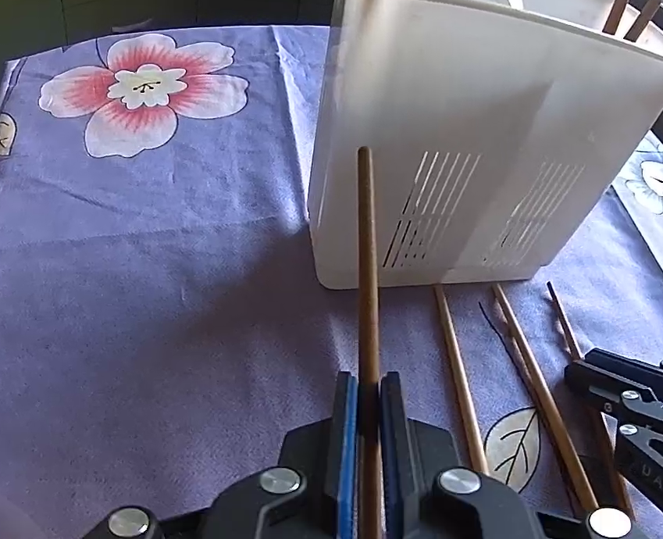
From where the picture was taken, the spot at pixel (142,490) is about 0.171 meters away.
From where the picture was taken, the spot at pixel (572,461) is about 0.197 meters away.
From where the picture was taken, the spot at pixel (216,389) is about 0.203 meters away.
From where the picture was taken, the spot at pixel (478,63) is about 0.136 meters away.
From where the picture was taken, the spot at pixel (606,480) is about 0.194 meters away.
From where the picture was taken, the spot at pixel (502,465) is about 0.197 meters away.
